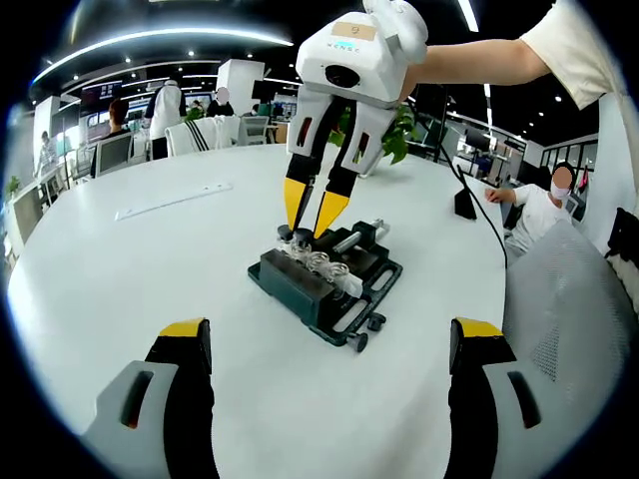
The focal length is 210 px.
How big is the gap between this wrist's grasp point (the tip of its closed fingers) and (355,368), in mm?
66

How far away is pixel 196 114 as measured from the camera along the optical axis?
198.5cm

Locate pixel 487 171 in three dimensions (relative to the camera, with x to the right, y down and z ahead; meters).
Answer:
(3.812, -1.477, 3.799)

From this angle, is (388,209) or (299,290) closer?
(299,290)

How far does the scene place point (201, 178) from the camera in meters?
0.50

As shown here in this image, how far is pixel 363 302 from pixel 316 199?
0.29 metres

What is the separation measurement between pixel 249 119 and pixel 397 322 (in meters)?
2.82

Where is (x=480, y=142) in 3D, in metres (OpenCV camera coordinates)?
(3.321, -1.971, 3.367)

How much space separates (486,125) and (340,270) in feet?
22.26

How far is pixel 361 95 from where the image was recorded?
0.13m

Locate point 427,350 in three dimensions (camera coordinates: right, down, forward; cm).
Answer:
(9.7, 11.4, 16.5)

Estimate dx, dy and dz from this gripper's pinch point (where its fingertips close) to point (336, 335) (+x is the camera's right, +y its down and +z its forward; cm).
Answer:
(0.5, 3.1, 5.5)

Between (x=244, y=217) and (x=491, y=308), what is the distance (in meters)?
0.42

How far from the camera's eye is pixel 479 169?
3.80 meters

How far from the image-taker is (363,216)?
0.41m

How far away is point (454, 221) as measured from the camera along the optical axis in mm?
474

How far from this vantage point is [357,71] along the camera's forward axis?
0.315ft

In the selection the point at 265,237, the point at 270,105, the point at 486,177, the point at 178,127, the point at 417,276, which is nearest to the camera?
the point at 417,276

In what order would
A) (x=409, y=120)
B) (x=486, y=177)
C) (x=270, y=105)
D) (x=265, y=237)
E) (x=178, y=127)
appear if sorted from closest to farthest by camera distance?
(x=265, y=237) < (x=409, y=120) < (x=178, y=127) < (x=270, y=105) < (x=486, y=177)

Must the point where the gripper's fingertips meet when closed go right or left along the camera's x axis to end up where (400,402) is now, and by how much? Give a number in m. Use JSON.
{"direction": "right", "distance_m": 0.054}

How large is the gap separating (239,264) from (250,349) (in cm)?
11.8

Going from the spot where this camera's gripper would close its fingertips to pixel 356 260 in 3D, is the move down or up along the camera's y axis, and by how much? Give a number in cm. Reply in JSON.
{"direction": "up", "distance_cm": 2.7}

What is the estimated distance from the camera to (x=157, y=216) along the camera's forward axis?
0.31m

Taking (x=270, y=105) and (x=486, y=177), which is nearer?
(x=270, y=105)

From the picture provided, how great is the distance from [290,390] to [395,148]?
0.66 m

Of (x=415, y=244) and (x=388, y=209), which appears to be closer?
(x=415, y=244)

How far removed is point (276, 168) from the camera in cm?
65.1
